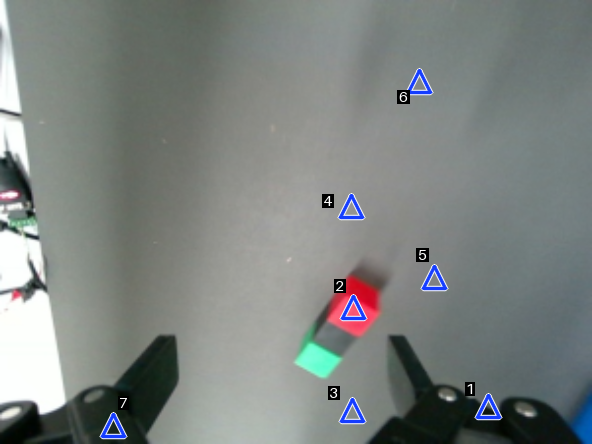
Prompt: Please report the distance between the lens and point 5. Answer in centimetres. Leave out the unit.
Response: 34

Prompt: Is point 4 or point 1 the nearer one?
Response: point 4

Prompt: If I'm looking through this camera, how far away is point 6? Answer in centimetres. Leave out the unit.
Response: 28

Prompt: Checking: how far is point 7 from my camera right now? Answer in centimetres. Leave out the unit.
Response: 9

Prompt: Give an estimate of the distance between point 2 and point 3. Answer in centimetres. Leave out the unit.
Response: 17

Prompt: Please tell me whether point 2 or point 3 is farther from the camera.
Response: point 3

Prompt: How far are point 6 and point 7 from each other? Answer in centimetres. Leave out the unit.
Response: 29

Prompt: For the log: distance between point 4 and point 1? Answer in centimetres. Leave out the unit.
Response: 27

